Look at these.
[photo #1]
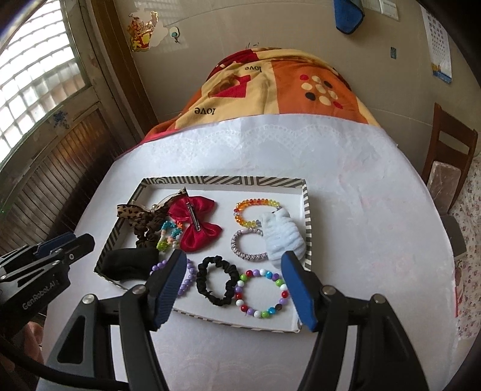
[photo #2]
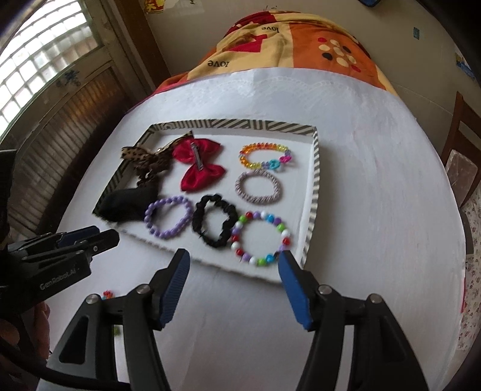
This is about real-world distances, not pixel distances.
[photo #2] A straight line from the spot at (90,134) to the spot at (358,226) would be 29.0 inches long.
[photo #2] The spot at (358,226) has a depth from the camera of 7.5 inches.
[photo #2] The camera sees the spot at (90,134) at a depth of 17.7 inches.
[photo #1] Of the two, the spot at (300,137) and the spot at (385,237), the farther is the spot at (300,137).
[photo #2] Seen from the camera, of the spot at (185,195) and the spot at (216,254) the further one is the spot at (185,195).
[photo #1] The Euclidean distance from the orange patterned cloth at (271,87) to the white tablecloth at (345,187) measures 12.4 inches.
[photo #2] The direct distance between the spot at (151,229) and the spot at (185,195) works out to 2.7 inches.
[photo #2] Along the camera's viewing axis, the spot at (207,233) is 9.0 inches out.
